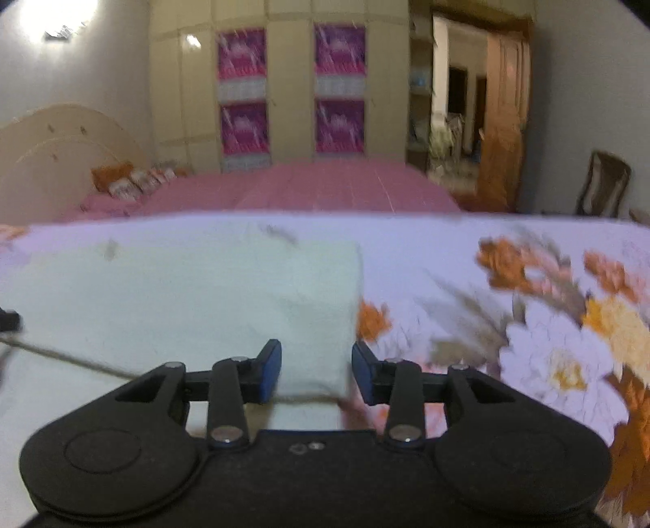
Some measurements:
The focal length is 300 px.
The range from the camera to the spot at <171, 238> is three hundred nineteen millimetres.
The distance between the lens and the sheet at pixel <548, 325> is one hundred ninety-two millimetres.
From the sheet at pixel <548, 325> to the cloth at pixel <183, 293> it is three hundred four millimetres.
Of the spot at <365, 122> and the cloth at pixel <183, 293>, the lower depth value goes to the cloth at pixel <183, 293>.
